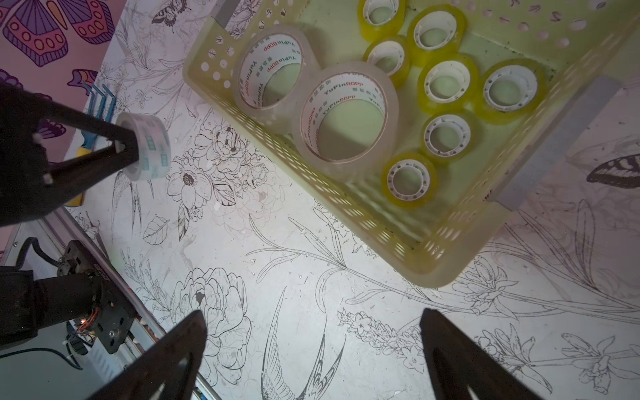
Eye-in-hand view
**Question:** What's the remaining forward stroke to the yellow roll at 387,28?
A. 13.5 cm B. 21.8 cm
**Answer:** B.

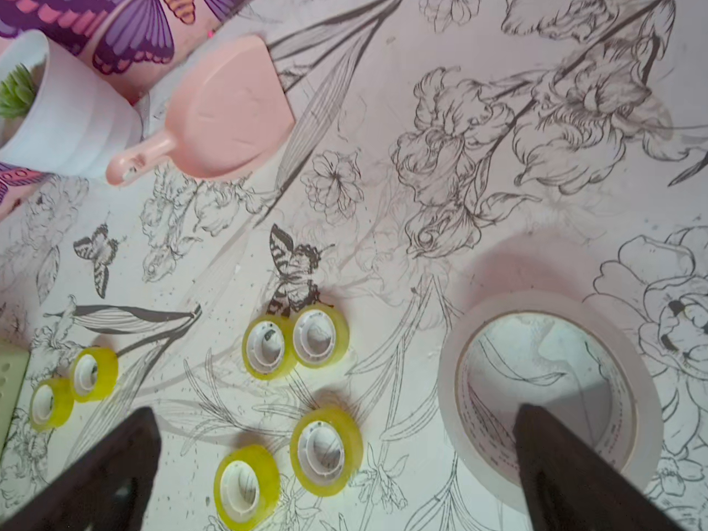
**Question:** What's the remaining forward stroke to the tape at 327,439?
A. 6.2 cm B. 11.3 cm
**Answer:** B.

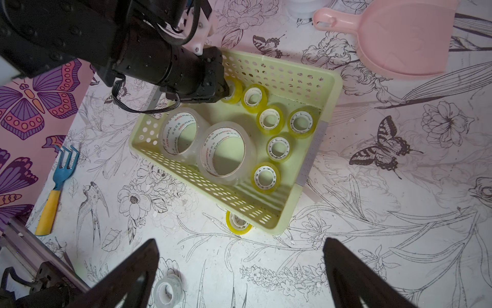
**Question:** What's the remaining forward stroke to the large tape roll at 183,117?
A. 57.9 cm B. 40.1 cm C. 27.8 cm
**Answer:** C.

